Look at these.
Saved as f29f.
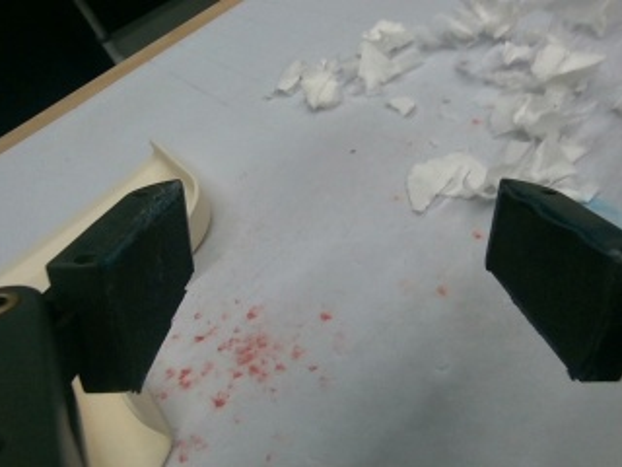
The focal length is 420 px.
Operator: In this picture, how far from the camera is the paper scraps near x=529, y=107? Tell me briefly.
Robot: It's 194 mm away.
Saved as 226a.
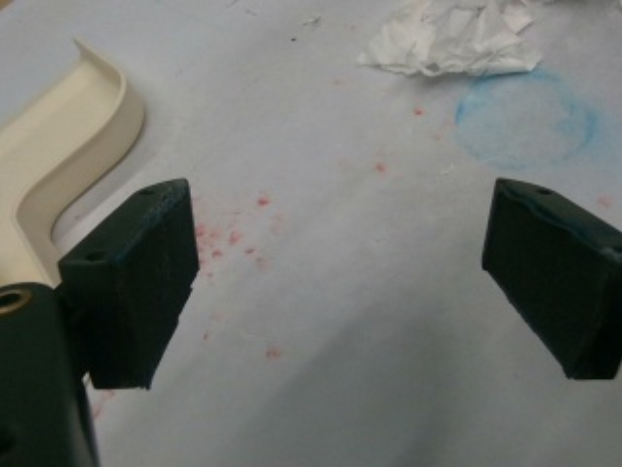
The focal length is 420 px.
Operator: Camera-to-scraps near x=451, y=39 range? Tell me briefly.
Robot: It's 162 mm away.
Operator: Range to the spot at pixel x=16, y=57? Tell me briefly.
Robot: Somewhere near 288 mm.
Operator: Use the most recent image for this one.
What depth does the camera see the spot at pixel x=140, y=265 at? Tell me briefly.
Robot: The depth is 80 mm.
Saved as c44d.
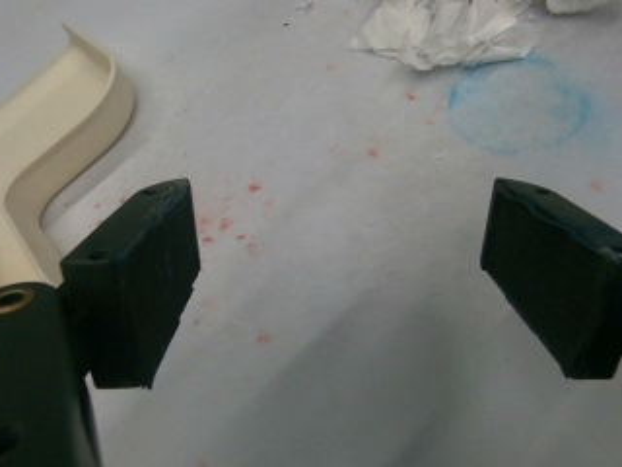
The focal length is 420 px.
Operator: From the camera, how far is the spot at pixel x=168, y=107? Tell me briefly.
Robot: Maybe 199 mm.
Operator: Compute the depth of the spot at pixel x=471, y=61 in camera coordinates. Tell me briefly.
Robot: Estimated at 159 mm.
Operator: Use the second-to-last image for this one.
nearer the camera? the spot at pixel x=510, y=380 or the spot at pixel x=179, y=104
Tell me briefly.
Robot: Closer: the spot at pixel x=510, y=380
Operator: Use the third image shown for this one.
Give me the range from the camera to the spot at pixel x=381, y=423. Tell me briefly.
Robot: That's 109 mm.
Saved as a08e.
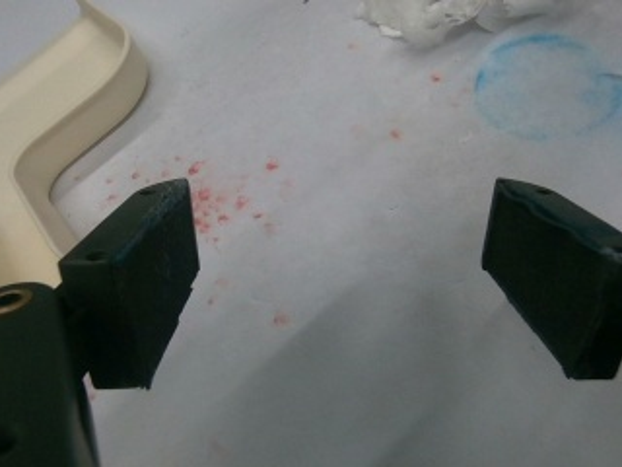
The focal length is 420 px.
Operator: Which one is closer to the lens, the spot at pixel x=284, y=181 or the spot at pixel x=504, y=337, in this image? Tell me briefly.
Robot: The spot at pixel x=504, y=337 is nearer.
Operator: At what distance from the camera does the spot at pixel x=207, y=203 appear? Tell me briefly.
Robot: I'd say 155 mm.
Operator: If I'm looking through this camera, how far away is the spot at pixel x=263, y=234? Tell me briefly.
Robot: 142 mm or so.
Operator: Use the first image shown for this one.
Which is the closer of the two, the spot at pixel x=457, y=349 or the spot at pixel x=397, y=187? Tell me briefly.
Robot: Closer: the spot at pixel x=457, y=349
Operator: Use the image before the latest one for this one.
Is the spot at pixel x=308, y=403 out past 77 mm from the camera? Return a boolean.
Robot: True
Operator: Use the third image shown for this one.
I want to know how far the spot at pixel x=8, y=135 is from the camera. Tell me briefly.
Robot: I'd estimate 222 mm.
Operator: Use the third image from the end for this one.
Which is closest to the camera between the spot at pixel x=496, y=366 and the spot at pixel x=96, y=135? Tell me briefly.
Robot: The spot at pixel x=496, y=366 sits closer.
